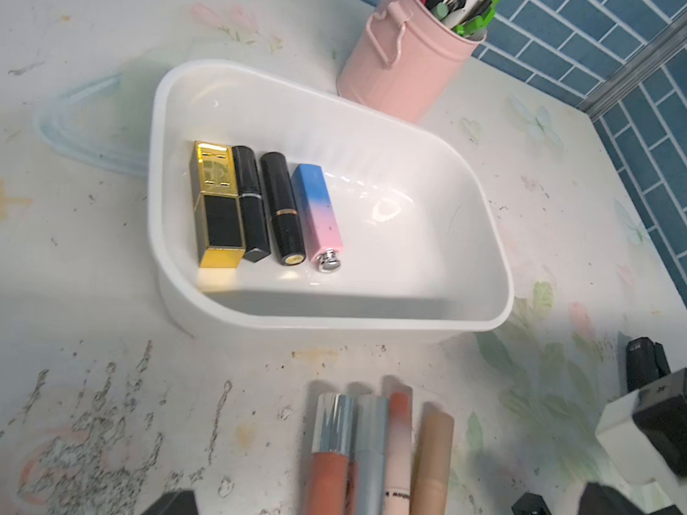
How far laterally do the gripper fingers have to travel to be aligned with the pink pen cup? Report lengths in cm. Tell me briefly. About 1.7 centimetres right, I think.
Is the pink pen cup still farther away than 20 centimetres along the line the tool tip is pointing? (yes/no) yes
